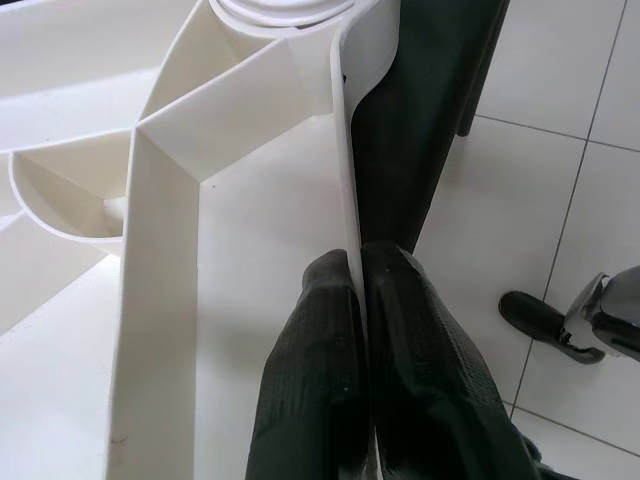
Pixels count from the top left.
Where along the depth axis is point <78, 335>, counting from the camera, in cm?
About 14.3 cm.

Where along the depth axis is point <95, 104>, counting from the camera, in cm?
About 18.3 cm.

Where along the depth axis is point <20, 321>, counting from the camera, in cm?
About 14.8 cm.

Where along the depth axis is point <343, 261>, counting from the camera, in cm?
About 8.5 cm.

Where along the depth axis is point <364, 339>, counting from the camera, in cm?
About 7.3 cm.

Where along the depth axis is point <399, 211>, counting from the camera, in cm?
About 12.3 cm.

